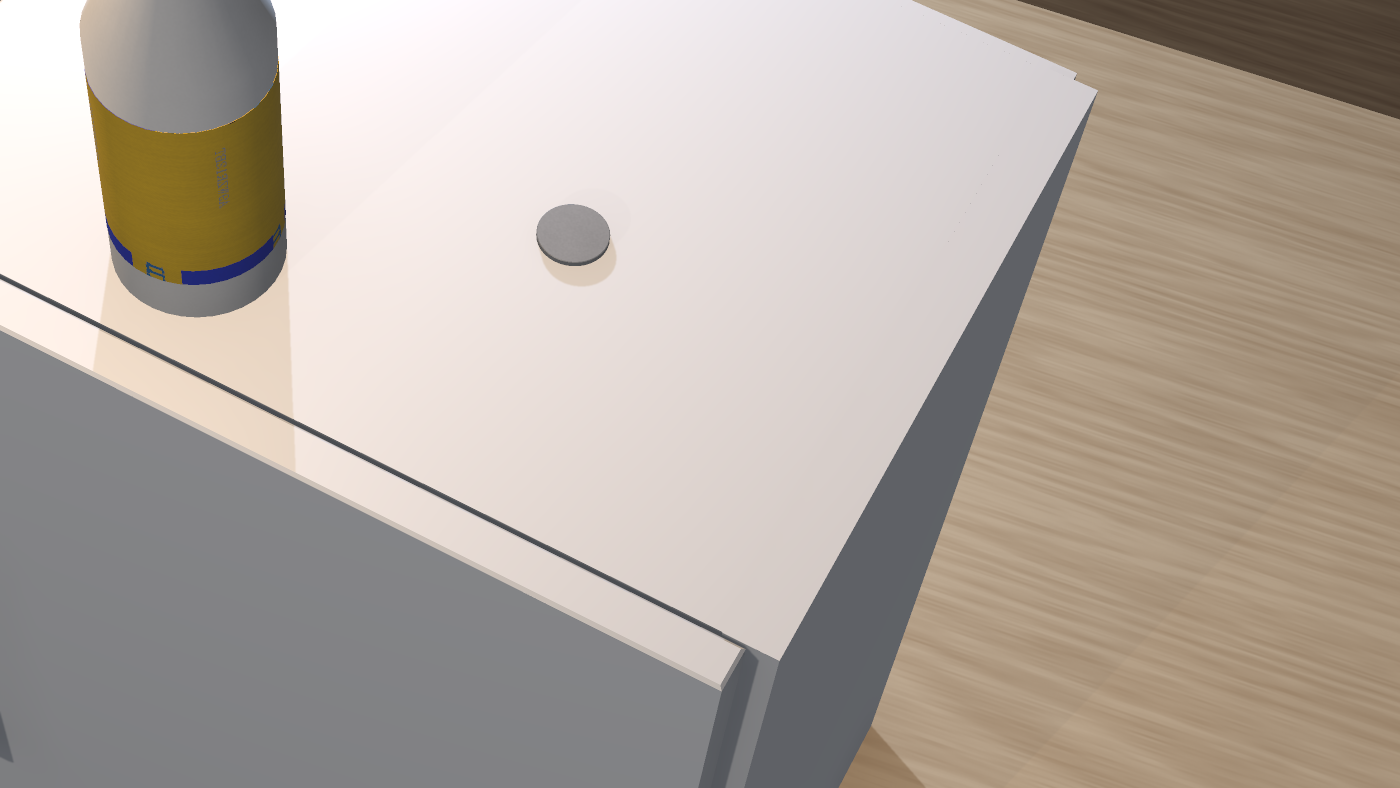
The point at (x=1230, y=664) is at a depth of 46 inches.
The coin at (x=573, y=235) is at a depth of 28 inches.
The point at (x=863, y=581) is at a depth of 30 inches.
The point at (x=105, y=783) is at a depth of 36 inches.
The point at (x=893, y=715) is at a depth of 45 inches.
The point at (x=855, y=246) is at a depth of 29 inches.
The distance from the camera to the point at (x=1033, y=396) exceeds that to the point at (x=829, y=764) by 10 inches.
